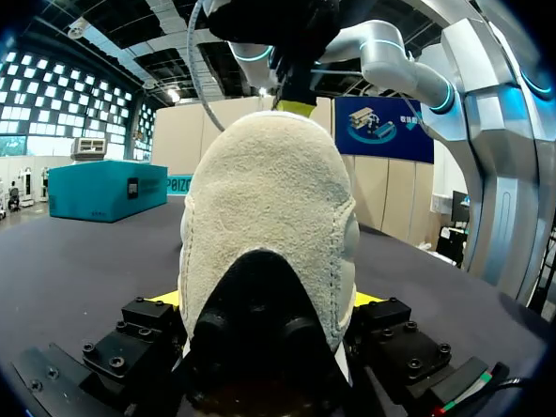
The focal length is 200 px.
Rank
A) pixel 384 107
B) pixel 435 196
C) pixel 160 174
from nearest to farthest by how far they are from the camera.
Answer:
pixel 160 174 → pixel 384 107 → pixel 435 196

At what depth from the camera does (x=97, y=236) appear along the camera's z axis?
236mm

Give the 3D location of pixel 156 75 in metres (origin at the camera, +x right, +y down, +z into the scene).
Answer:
(-3.761, -4.275, 4.350)

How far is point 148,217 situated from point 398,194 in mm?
2592

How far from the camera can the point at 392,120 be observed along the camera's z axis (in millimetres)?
1569

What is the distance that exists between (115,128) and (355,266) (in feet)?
23.520

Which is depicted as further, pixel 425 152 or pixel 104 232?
pixel 425 152

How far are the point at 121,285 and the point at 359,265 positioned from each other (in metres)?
0.277

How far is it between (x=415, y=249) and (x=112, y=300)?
45.9 centimetres

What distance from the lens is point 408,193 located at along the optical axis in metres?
2.186

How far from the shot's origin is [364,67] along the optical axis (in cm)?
35.0

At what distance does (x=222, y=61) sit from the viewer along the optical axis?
4.440 meters

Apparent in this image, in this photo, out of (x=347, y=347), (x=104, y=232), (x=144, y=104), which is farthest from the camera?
(x=144, y=104)

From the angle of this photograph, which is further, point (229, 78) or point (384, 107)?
point (229, 78)

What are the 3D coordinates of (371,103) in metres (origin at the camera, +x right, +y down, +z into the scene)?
(0.947, -1.051, 1.636)

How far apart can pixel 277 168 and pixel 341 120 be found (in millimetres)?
2089

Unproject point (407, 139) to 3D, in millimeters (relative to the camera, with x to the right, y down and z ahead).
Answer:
(1244, -666, 1531)

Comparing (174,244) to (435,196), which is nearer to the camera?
(174,244)

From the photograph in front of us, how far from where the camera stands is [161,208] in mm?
538

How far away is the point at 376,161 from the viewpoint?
2166 mm

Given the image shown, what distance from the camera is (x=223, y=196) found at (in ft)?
0.191

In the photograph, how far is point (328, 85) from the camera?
5507 mm

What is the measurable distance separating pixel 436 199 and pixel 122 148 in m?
7.951
